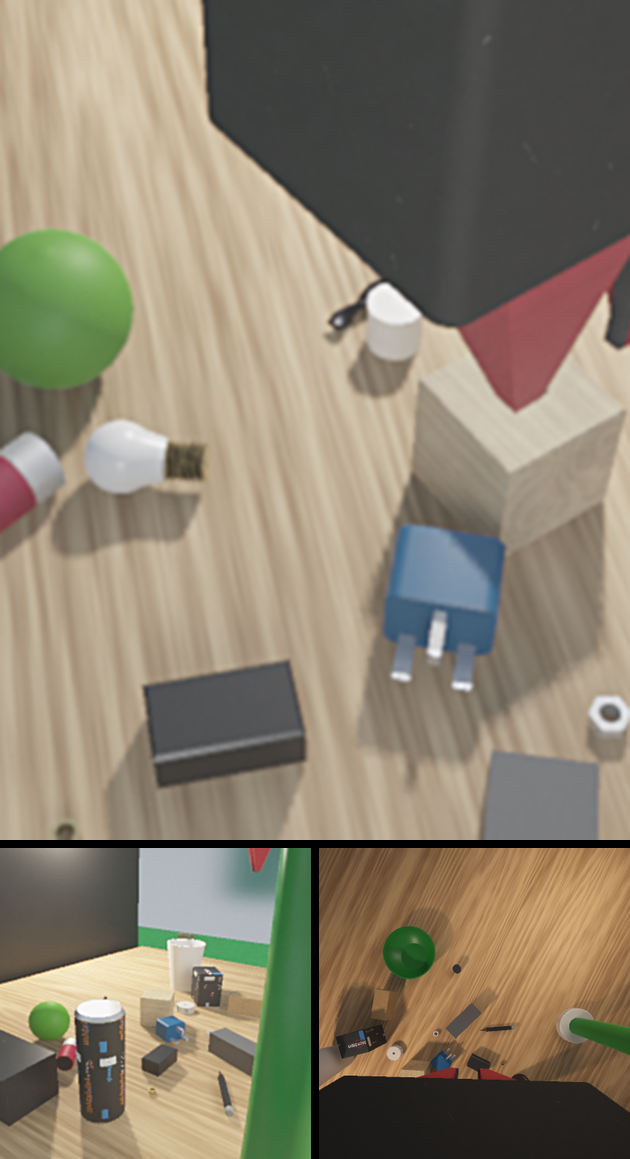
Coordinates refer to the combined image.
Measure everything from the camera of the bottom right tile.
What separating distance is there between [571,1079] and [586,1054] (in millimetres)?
81

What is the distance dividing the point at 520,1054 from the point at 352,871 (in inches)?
25.57

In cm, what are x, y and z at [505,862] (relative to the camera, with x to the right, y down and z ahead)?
(7.9, -36.5, 40.7)

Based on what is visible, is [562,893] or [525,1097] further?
[562,893]

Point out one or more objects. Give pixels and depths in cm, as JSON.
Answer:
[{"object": "cube", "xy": [416, 1068], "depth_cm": 36.9}, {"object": "charger", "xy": [442, 1060], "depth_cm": 38.6}, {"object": "box", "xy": [383, 1004], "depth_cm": 37.5}, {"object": "block", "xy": [463, 1021], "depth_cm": 38.2}, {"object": "pencil", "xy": [499, 1028], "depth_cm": 40.9}, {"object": "gear", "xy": [394, 1052], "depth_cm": 40.2}]

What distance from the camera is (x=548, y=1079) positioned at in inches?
16.71

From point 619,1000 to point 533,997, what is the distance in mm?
225

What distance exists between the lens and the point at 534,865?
40.8cm

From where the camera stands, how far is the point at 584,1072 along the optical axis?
42.6 centimetres

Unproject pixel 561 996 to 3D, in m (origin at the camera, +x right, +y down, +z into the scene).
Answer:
(0.231, -0.017, 0.419)

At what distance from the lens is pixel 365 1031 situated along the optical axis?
34.6cm

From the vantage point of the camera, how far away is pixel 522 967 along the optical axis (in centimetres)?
41.5

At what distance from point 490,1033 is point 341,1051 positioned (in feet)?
1.132

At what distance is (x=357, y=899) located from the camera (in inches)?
15.87

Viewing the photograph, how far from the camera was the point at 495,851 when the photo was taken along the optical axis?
0.406 m

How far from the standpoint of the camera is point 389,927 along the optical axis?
406 millimetres
